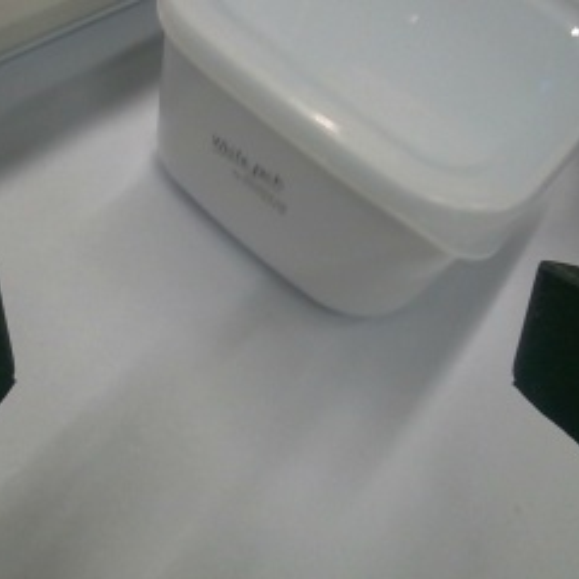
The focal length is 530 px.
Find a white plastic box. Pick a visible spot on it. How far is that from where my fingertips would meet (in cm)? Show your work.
Where the fingertips would meet: pixel (271, 324), depth: about 11.4 cm
White plastic box: pixel (375, 121), depth: about 12.5 cm
Ahead = object depth - fingertip depth = 12.5 - 11.4 = 1.1 cm
Right of the fingertips: about 2.6 cm
Down from the fingertips: about -4.8 cm
Straight-line distance = sqrt(ahead^2 + right^2 + down^2) = sqrt(1.1^2 + 2.6^2 + (-4.8)^2) = 5.6 cm
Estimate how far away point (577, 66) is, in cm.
15.5
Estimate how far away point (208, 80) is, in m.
0.137
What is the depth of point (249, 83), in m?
0.126
